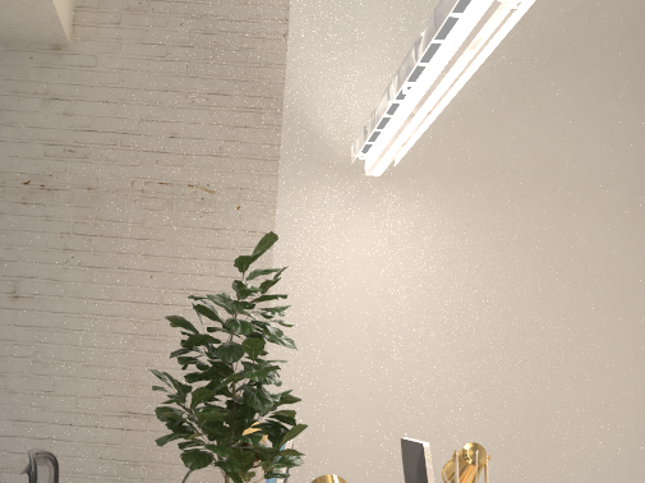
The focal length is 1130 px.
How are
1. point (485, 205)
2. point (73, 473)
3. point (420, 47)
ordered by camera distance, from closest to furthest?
point (420, 47), point (73, 473), point (485, 205)

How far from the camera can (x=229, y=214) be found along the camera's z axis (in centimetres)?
551

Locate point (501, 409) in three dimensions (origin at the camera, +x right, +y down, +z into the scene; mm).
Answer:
(846, 803, 5526)

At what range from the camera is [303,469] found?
5392mm

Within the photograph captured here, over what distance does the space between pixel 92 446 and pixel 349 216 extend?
166 centimetres

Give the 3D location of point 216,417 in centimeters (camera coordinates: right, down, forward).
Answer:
(-29, 47, 304)

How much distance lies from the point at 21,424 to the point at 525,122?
287cm

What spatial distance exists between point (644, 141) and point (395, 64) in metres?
1.28

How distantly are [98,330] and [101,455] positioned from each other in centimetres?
59

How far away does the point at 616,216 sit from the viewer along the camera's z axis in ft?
18.7

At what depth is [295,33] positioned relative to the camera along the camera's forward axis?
567 centimetres

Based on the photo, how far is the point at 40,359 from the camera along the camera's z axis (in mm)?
5329

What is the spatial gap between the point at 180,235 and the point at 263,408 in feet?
8.28

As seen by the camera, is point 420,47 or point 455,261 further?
point 455,261

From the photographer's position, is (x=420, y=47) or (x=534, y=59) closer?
(x=420, y=47)

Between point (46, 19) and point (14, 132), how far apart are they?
0.63 meters

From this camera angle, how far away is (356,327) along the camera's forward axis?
5.51 meters

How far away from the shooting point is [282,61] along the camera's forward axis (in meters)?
5.64

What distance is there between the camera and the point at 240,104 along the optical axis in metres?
5.59

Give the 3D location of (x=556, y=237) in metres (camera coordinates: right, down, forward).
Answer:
(1.13, -0.02, 5.67)

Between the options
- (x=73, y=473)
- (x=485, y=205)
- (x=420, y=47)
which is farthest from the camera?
(x=485, y=205)

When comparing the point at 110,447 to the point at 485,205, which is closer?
the point at 110,447

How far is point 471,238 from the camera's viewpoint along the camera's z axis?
562cm
